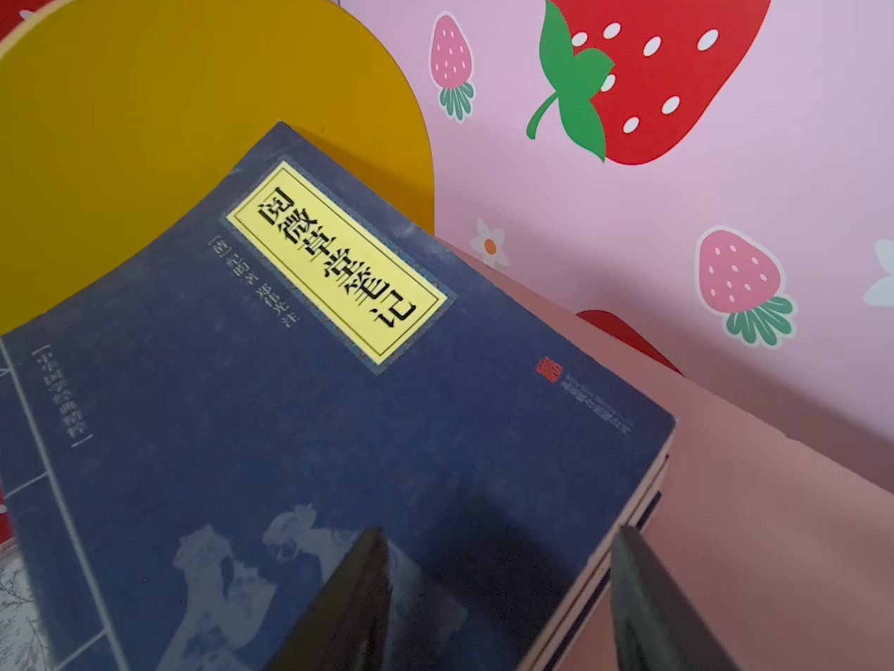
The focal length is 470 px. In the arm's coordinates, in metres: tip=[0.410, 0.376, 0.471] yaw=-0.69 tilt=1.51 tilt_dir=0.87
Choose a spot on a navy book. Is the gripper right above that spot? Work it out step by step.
Navy book: at (293, 384)
Going straight down, the gripper lands at: (486, 612)
Error right in the image ≈ -0.059 m
Error up in the image ≈ 0.054 m
Image right, in the arm's axes = (cos(yaw), sin(yaw)) = (cos(-0.69), sin(-0.69)) = (0.771, -0.637)
Image up, in the arm's axes = (-sin(yaw), cos(yaw)) = (0.637, 0.771)
Move = error right * image right + error up * image up = -0.059 * (0.771, -0.637) + 0.054 * (0.637, 0.771) = (-0.011, 0.079) m
New position = tip + move = (0.410, 0.376) + (-0.011, 0.079) = (0.399, 0.455) m
Distance to move = sqrt((-0.011)^2 + 0.079^2) = 0.080 m
Lined up (within 0.02 m)? 0.080 >= 0.02, so no
